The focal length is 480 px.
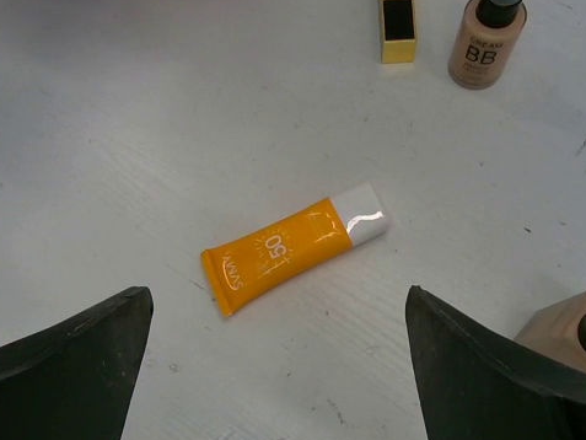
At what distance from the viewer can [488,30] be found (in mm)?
287

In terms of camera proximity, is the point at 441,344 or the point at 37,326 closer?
the point at 441,344

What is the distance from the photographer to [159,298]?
0.309 meters

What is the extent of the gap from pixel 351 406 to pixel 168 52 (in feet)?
0.939

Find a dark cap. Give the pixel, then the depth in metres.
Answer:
[492,25], 0.285 metres

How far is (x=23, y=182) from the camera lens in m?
0.350

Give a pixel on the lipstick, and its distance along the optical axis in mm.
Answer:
(397, 9), 336 mm

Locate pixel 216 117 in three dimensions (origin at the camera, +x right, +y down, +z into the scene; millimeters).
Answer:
(-54, -73, 349)

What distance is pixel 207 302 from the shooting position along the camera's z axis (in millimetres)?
304

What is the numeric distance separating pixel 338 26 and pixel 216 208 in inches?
6.46

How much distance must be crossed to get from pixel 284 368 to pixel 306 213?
95 millimetres

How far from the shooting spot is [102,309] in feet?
0.396

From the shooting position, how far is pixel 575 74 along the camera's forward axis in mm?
328

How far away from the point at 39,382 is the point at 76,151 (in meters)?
0.300

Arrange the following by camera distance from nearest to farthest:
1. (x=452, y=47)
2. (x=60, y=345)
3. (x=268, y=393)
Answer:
(x=60, y=345) → (x=268, y=393) → (x=452, y=47)

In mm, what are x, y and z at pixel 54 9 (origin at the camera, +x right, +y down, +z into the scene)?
(-195, -172, 401)

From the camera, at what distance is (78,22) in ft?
1.290

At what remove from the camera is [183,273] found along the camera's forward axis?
0.313 metres

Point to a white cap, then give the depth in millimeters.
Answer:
[361,214], 293 millimeters

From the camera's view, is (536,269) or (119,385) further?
(536,269)
